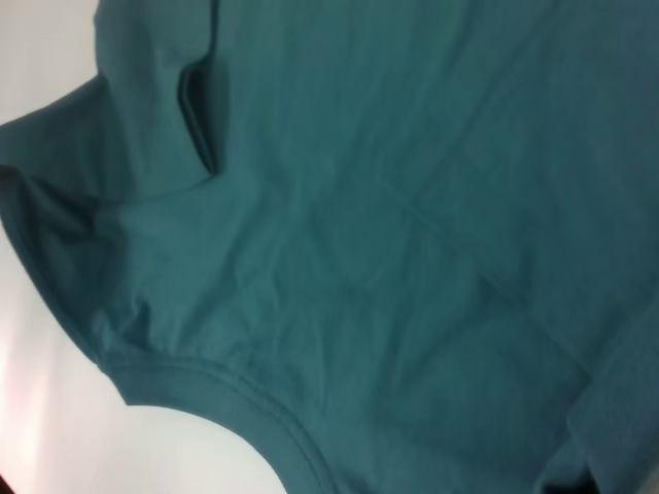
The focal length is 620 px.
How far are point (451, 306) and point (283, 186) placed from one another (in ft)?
0.361

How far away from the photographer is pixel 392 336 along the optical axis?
0.812ft

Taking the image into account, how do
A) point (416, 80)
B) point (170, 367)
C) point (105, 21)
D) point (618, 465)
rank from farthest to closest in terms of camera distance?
point (105, 21) > point (170, 367) > point (416, 80) > point (618, 465)

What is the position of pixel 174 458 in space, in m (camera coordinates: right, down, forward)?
(-0.088, 0.115, 0.344)

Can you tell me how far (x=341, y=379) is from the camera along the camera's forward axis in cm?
26.3

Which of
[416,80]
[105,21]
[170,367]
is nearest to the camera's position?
[416,80]

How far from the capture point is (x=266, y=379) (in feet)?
0.974

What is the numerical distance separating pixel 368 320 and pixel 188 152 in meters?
0.155

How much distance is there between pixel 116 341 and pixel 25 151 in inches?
5.61

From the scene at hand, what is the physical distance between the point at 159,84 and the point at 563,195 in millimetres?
262

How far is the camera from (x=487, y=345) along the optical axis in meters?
0.219

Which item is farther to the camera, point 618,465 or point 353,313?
point 353,313

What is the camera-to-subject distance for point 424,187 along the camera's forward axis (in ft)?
0.798

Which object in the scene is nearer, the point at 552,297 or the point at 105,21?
the point at 552,297

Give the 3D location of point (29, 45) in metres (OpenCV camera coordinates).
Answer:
(-0.269, -0.179, 0.554)

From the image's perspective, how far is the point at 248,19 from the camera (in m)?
0.331

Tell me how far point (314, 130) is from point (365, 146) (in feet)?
0.110

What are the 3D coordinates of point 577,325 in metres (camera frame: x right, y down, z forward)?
(0.077, 0.024, 0.199)

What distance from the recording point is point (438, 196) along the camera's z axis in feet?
0.783

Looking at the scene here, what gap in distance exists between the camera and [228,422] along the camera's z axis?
12.34 inches

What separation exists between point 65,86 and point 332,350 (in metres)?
0.348

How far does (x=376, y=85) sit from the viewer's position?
0.871 ft

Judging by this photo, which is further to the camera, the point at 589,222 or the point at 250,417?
the point at 250,417
